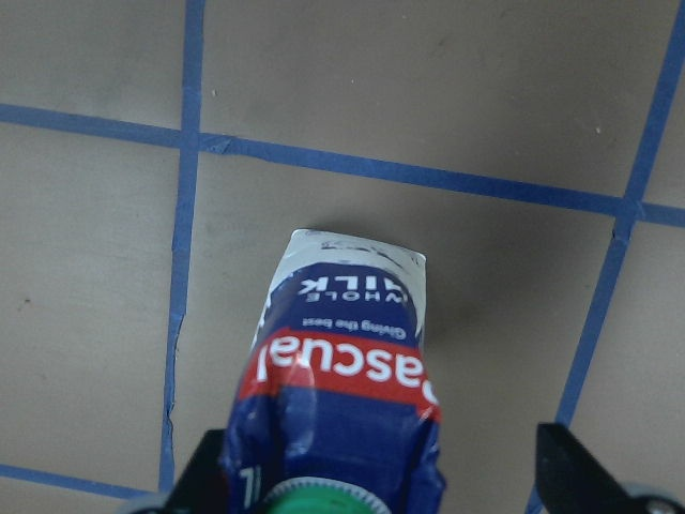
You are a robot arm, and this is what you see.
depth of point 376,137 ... 262 millimetres
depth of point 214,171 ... 272 millimetres
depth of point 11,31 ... 258 millimetres
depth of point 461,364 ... 294 millimetres
